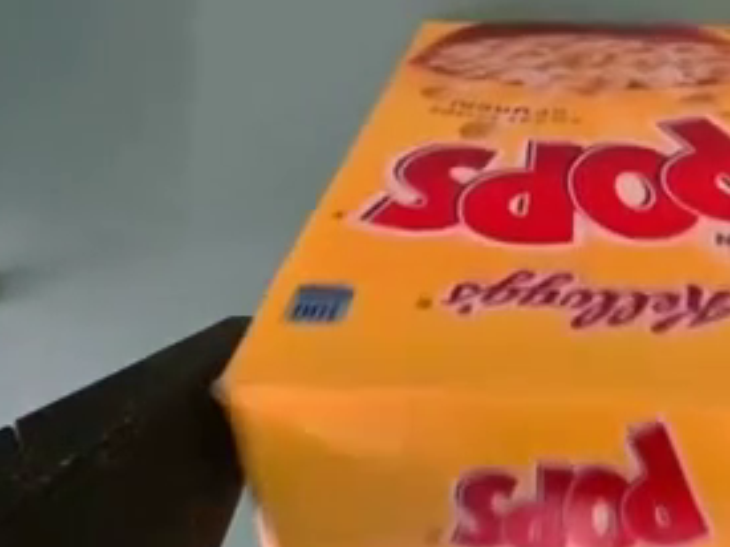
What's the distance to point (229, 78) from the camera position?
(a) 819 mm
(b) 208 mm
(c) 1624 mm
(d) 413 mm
(b)
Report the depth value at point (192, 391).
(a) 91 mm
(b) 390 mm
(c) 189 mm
(a)
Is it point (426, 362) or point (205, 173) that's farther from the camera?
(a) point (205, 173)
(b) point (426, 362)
(a)
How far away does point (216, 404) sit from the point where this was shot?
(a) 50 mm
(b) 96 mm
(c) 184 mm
(b)
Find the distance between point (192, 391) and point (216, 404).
5 mm
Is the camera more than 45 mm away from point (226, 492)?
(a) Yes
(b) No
(a)
